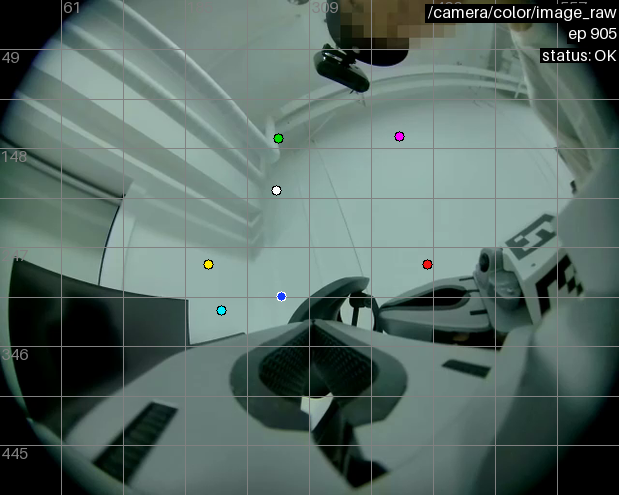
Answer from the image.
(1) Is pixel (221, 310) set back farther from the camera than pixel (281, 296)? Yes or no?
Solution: no
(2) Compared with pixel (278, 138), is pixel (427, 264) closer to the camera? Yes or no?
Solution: yes
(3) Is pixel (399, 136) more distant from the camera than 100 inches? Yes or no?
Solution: no
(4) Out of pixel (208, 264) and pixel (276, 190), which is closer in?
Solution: Pixel (208, 264) is nearer.
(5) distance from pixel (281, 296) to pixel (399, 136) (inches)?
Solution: Best guess: 73 inches.
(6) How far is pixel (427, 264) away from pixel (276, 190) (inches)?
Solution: Roughly 60 inches.
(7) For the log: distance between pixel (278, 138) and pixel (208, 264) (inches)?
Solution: roughly 64 inches
